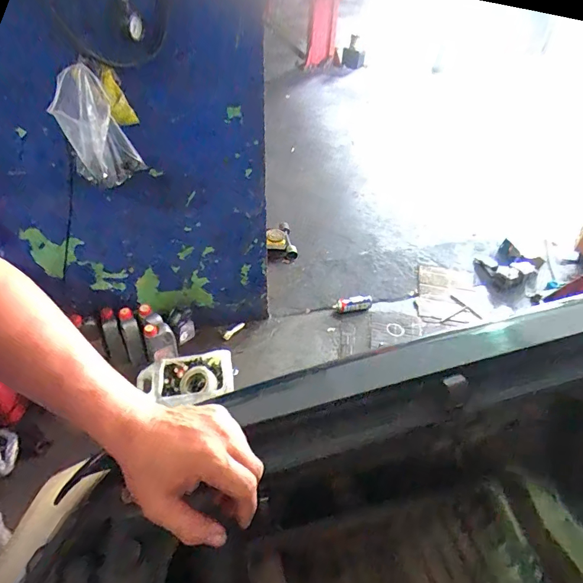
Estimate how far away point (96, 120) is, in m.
1.143
